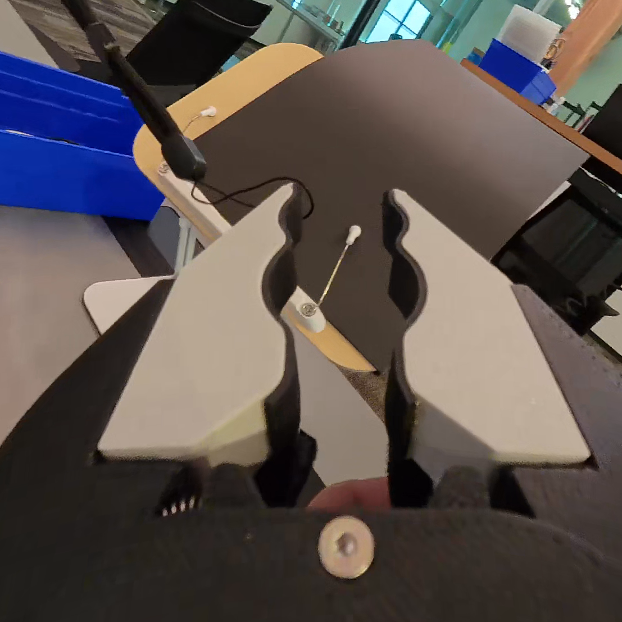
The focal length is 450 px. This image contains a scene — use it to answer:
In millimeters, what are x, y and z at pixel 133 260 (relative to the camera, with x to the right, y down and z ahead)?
(-221, -70, 581)

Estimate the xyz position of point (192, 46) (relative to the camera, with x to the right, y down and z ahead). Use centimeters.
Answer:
(-35.7, -79.8, 126.7)

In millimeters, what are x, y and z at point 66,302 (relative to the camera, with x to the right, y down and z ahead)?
(-249, -15, 487)

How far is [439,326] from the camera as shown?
84 mm

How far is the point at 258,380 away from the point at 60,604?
0.113 ft

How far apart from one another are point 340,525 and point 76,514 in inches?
1.30

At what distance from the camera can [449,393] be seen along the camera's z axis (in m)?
0.073

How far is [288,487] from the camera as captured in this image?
1.434 feet

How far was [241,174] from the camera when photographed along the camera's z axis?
1.384ft

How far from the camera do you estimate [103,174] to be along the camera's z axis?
1.807ft

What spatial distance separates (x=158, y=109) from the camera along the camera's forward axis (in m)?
0.176

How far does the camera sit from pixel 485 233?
406 millimetres

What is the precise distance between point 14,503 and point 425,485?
1.279ft

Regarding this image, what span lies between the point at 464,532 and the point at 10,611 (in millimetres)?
49

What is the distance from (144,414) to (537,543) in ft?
0.179

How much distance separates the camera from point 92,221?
592 mm

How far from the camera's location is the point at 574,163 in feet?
1.627
